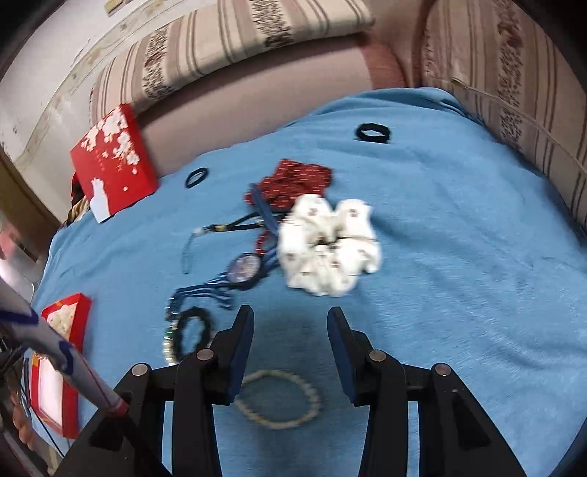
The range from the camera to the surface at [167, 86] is 33 cm.
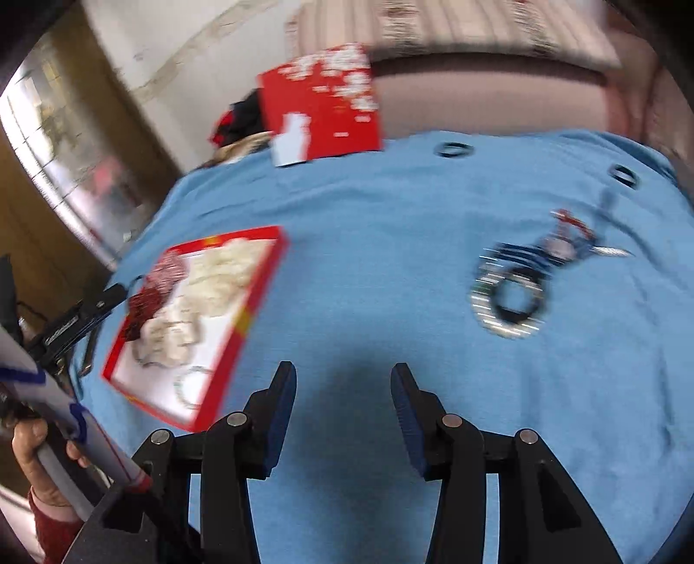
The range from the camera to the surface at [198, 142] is 97 cm.
